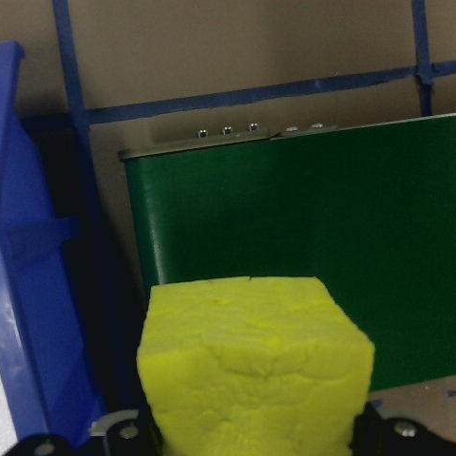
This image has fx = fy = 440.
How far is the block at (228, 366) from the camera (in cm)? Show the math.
Actual size ≈ 6.1 cm
Edge pixels: (138, 366), (371, 366)
Apparent size = 371 - 138 = 233 px
Depth = focal length * actual size / apparent size = 440 * 6.1 / 233 = 11.5 cm
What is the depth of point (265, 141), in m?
0.230
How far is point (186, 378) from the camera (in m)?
0.115
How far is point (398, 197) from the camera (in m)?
0.239
